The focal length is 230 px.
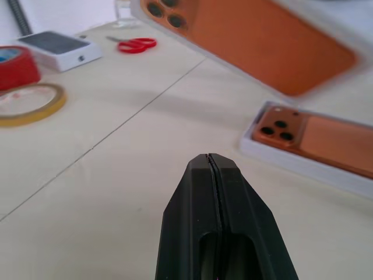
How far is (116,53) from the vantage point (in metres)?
0.490

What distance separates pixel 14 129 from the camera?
0.962 feet

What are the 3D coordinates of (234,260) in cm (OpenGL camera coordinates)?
(1.3, -3.2, -6.0)

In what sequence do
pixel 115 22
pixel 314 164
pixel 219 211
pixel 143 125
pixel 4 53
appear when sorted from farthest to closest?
pixel 115 22, pixel 4 53, pixel 143 125, pixel 314 164, pixel 219 211

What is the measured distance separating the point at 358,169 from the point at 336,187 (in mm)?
24

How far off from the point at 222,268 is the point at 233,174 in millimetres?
28

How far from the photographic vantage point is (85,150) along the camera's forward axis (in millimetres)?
256

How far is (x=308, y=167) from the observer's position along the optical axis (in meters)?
0.216

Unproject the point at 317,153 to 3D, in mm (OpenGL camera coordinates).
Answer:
(123, -12, -213)

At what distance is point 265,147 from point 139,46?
39.2cm

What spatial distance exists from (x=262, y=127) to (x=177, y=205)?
19.5cm

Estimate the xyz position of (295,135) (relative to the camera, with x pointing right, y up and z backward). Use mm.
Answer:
(111, 5, -232)

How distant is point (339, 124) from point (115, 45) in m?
0.487

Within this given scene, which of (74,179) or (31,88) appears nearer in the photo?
(74,179)

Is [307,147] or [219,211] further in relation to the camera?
[307,147]

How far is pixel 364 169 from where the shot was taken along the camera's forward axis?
197 mm

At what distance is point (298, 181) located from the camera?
21.1cm

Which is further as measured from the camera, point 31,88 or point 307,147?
point 31,88

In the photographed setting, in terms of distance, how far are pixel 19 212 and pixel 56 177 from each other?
0.043 meters

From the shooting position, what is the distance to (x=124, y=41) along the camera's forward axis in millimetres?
555

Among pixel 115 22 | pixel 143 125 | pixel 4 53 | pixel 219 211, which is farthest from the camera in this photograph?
pixel 115 22

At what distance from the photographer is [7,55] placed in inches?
15.33

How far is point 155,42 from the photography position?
20.48 inches
